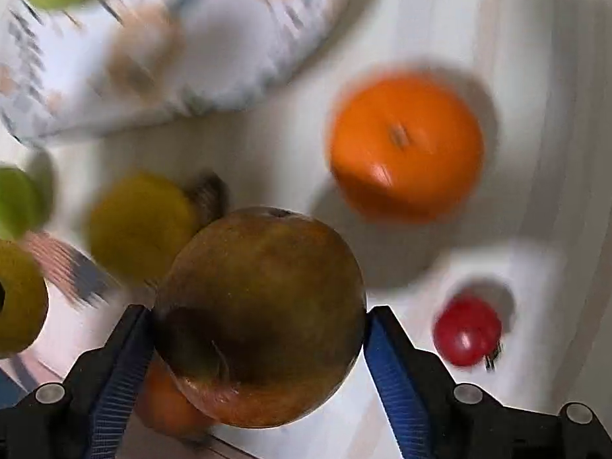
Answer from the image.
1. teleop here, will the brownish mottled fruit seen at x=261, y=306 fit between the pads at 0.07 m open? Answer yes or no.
Yes
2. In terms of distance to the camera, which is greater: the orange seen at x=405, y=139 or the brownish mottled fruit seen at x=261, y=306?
The orange
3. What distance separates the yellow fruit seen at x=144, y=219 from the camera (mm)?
180 mm
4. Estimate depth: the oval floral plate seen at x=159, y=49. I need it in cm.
21.8 cm
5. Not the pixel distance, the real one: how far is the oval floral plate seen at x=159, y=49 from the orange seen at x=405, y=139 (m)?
0.154 m
